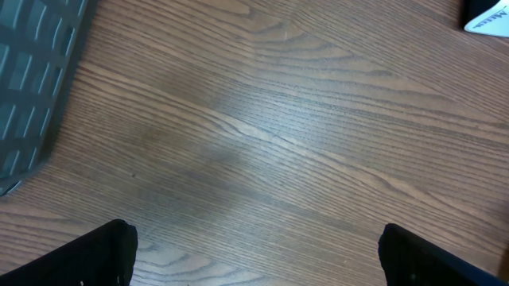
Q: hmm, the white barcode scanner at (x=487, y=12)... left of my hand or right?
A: Right.
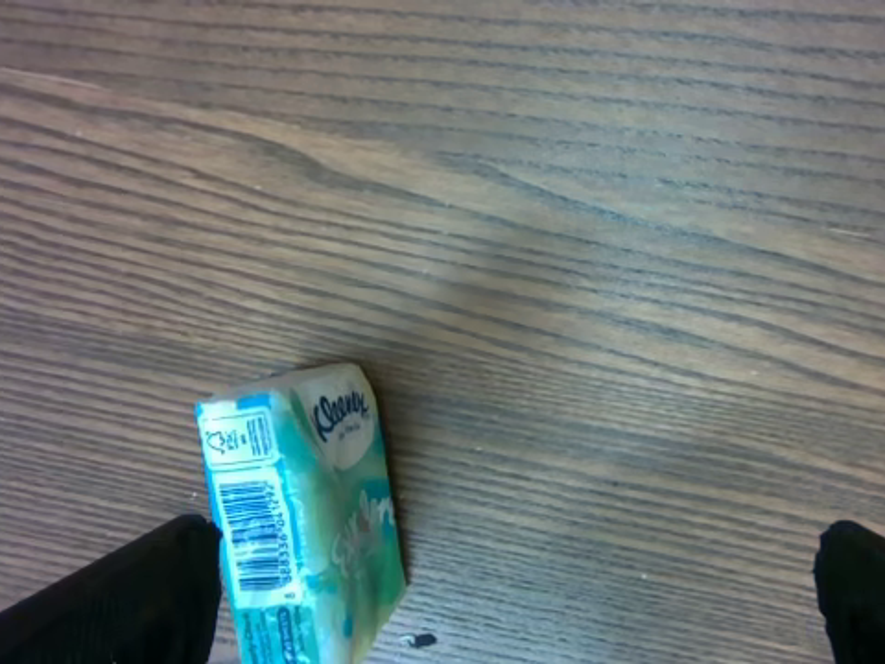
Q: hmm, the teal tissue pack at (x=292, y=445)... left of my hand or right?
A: Left.
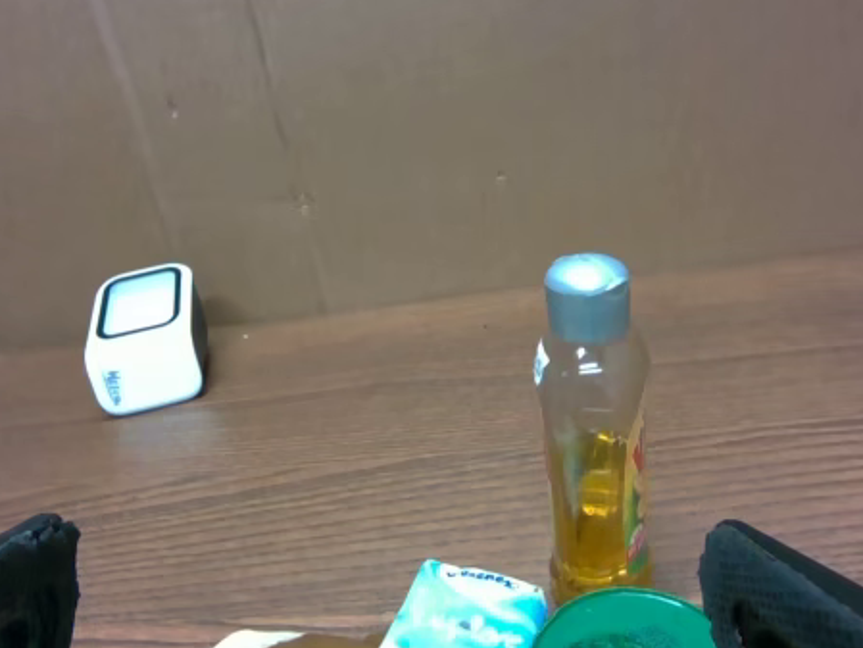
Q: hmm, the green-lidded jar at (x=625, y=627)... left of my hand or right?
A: Right.
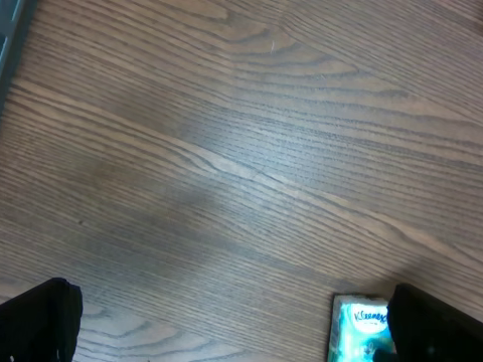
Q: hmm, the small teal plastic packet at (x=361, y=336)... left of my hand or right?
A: Right.
